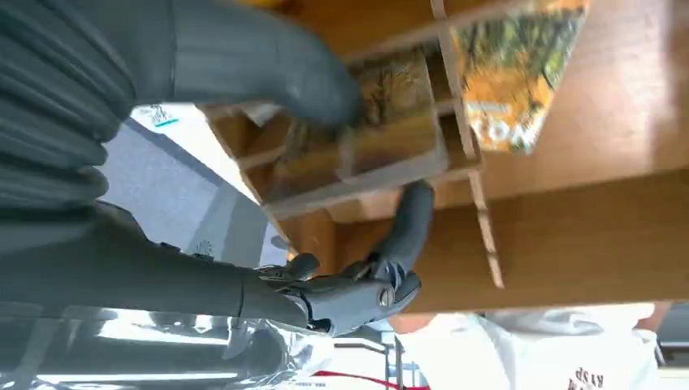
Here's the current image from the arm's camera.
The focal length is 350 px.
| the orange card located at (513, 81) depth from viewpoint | 152 millimetres |
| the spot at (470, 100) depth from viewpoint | 162 millimetres |
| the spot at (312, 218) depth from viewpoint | 210 millimetres |
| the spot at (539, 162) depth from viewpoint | 178 millimetres |
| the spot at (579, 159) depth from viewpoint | 173 millimetres |
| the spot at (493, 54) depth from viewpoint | 147 millimetres |
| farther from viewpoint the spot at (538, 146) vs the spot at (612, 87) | The spot at (538, 146) |
